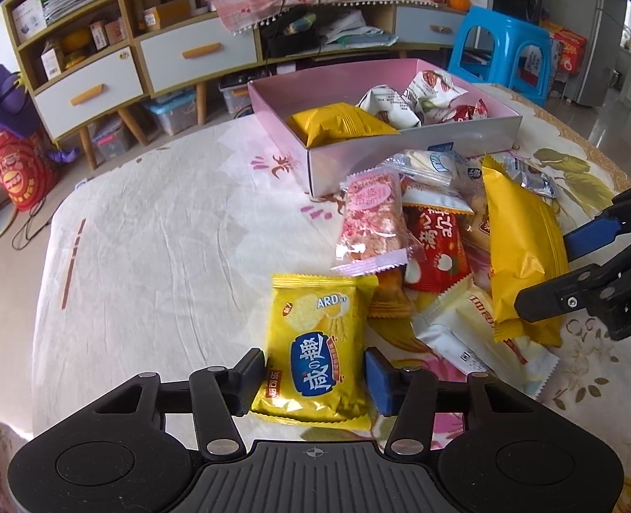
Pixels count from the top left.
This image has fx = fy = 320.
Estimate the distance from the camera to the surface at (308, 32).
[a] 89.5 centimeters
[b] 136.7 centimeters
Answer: [a] 89.5 centimeters
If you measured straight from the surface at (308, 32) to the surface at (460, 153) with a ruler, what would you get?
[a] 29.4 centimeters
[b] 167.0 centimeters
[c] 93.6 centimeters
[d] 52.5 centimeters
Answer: [c] 93.6 centimeters
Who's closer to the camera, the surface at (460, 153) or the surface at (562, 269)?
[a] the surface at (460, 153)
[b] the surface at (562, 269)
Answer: [b] the surface at (562, 269)
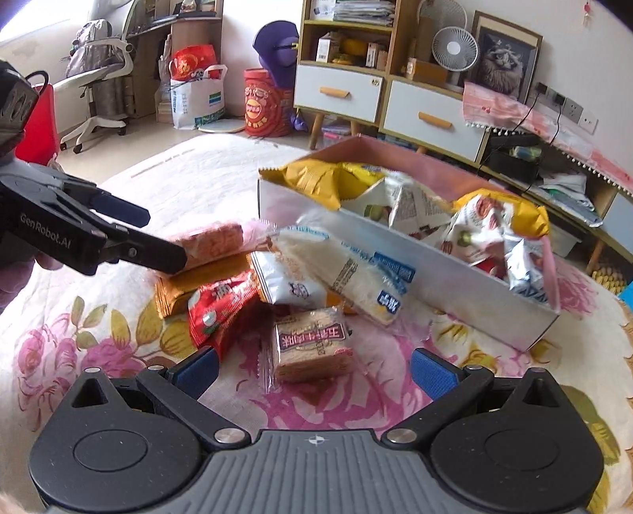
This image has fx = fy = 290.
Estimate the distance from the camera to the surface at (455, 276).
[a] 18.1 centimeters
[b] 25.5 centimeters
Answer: [a] 18.1 centimeters
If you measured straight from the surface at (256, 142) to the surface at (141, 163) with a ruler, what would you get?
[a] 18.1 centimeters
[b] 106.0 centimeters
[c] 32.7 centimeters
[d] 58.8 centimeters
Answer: [a] 18.1 centimeters
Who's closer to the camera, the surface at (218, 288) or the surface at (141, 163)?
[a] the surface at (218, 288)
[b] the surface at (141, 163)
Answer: [a] the surface at (218, 288)
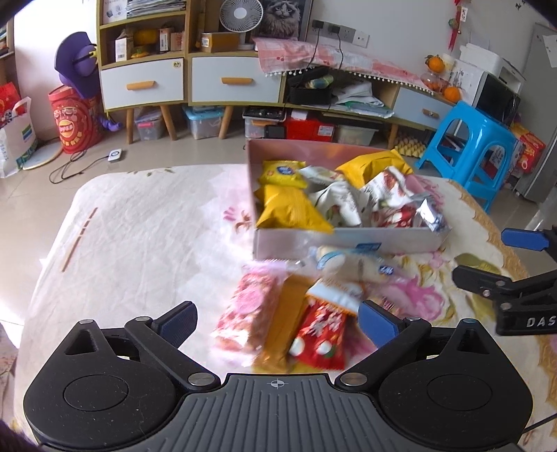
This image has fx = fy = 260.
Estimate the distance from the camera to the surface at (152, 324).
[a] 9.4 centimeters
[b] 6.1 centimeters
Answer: [a] 9.4 centimeters
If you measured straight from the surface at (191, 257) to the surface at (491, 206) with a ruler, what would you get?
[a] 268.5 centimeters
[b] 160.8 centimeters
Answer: [b] 160.8 centimeters
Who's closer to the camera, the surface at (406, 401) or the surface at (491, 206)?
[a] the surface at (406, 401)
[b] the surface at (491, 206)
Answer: [a] the surface at (406, 401)
